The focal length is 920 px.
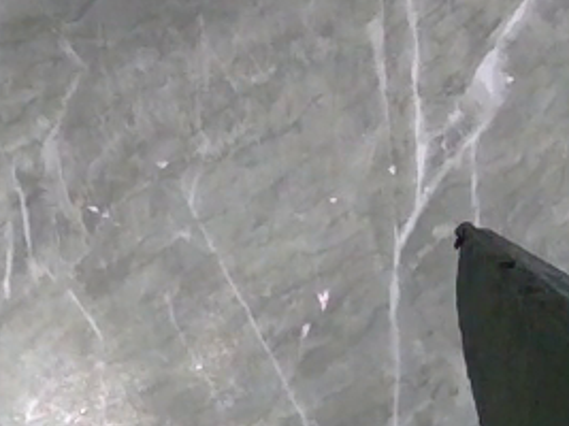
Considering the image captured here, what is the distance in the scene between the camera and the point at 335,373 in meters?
0.328

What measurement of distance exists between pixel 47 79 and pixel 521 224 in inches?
6.78

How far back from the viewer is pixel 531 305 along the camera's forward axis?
0.381 feet

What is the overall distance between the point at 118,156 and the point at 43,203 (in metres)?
0.028

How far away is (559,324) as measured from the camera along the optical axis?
0.350 ft

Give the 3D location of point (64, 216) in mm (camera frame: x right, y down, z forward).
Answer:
(-71, 1, 296)

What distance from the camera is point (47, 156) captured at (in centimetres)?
29.1

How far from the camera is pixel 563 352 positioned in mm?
106

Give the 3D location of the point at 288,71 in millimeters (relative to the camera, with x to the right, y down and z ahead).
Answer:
(1, -48, 305)

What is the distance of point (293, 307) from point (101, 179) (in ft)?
0.259

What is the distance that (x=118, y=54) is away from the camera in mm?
291

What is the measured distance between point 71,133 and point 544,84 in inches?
6.50

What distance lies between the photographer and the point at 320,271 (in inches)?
12.59

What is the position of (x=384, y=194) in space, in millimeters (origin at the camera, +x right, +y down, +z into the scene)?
(34, -7, 321)

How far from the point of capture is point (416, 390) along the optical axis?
0.336 meters

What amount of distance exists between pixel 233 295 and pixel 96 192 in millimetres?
58

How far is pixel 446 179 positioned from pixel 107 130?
118mm

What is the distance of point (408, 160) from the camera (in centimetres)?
32.0

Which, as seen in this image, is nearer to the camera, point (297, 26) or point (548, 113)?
point (297, 26)
